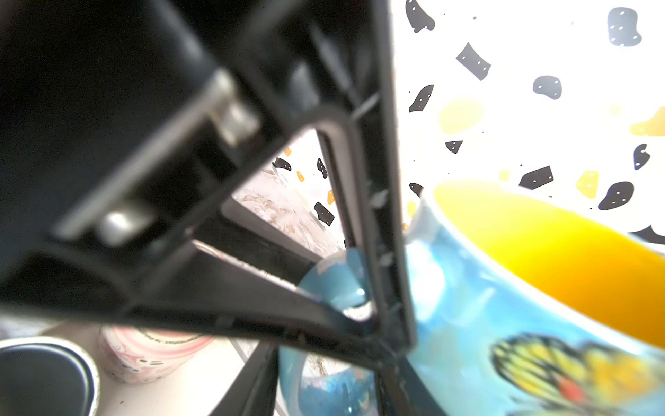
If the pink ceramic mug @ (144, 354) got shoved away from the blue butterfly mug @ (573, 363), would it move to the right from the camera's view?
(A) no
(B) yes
A
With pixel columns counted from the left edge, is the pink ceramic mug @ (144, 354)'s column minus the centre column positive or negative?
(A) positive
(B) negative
B
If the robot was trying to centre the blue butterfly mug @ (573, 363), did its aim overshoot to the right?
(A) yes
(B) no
B
